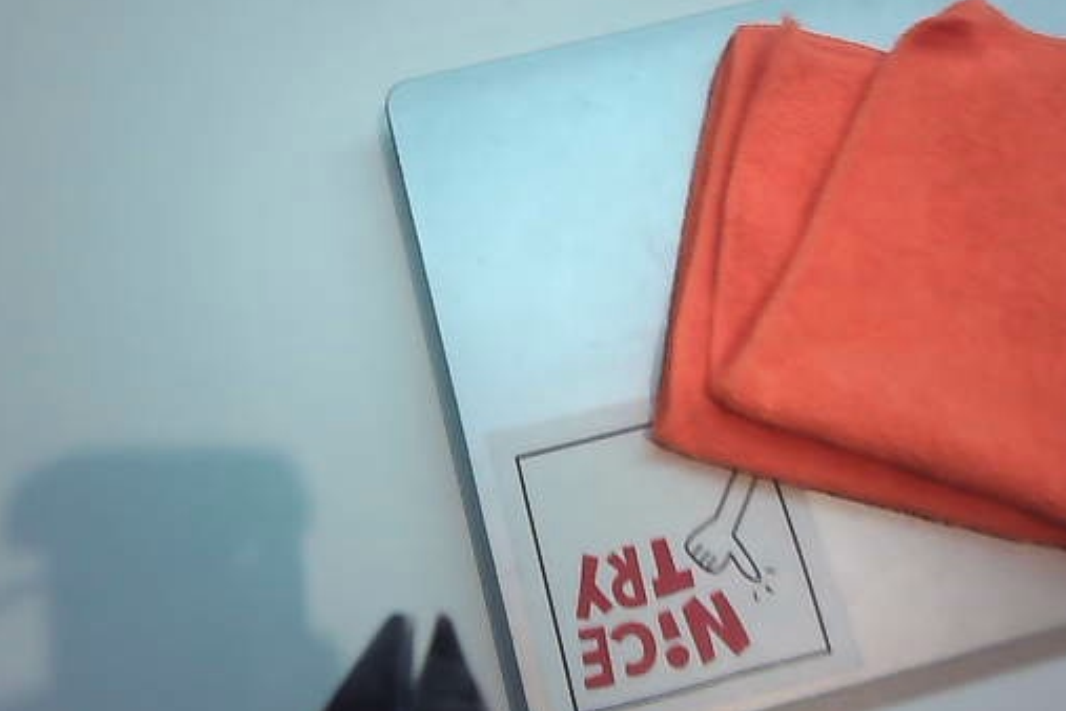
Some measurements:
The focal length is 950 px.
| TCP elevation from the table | 21.7 centimetres |
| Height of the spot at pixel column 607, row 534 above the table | 2.0 centimetres |
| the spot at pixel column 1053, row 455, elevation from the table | 4.3 centimetres |
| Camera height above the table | 31.9 centimetres |
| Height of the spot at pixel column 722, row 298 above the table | 3.7 centimetres |
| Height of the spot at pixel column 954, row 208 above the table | 3.6 centimetres |
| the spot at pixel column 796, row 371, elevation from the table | 4.4 centimetres |
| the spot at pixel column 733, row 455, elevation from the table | 3.0 centimetres |
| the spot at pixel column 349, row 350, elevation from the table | 0.0 centimetres |
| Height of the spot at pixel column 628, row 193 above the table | 2.1 centimetres |
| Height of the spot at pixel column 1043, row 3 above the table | 2.1 centimetres |
